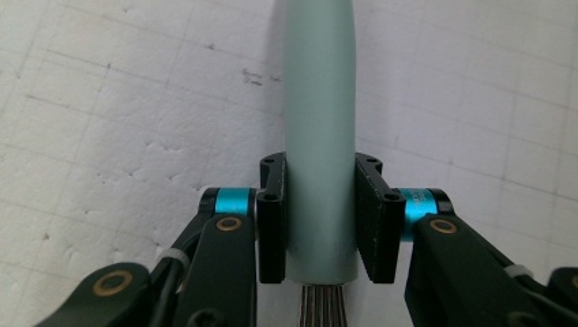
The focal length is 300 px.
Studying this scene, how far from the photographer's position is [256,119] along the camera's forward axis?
0.117 meters

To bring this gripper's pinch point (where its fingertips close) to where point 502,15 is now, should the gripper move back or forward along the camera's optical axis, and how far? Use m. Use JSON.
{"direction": "forward", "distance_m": 0.020}

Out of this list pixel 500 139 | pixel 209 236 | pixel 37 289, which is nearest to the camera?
pixel 209 236

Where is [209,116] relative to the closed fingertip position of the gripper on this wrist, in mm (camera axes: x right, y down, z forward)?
(-41, -25, 3)

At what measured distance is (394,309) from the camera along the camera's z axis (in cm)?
11.0

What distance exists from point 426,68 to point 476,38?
0.095ft

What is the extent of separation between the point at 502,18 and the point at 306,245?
0.140m

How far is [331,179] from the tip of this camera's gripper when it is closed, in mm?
37

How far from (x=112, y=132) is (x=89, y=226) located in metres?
0.035

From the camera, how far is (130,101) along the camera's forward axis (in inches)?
4.49

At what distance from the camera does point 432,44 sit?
128 mm

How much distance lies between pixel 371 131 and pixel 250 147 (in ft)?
0.162

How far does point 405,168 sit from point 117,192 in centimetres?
11.1

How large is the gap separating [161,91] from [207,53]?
0.024m

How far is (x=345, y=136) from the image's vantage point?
80 mm

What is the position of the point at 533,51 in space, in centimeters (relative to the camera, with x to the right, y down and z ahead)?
(11.0, -5.0, 13.1)

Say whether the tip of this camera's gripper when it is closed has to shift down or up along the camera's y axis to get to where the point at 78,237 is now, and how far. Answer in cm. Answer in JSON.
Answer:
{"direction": "down", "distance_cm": 2.0}

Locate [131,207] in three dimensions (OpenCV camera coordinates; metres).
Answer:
(-0.058, 0.017, 0.108)

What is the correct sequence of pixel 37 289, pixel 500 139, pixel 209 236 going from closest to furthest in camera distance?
pixel 209 236 < pixel 37 289 < pixel 500 139

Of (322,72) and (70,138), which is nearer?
(322,72)

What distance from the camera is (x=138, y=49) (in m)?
0.117

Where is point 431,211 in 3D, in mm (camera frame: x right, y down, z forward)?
(35, 12, 71)

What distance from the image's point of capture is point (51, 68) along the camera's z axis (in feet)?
0.373

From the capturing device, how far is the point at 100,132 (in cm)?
11.1

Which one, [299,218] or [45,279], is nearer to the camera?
[299,218]

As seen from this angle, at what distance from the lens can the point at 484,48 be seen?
0.130 m
